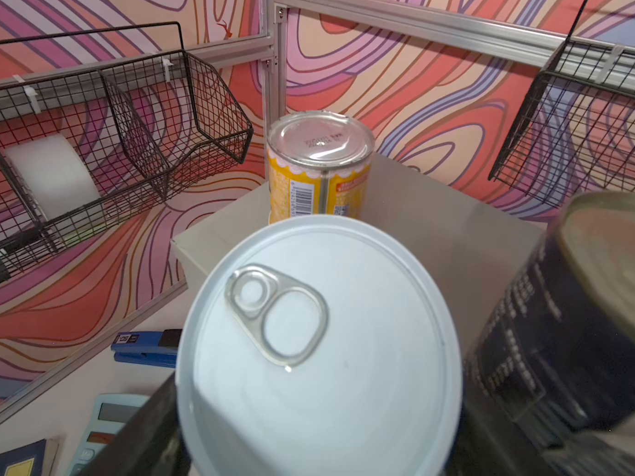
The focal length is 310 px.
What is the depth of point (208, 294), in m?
0.094
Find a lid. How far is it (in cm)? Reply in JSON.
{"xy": [318, 362], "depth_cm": 8.2}
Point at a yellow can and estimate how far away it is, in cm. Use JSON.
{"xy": [321, 144], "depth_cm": 18.1}
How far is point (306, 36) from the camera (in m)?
0.555
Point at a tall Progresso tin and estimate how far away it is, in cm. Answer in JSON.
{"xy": [624, 352], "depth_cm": 6.6}
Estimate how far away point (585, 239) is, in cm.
8.5
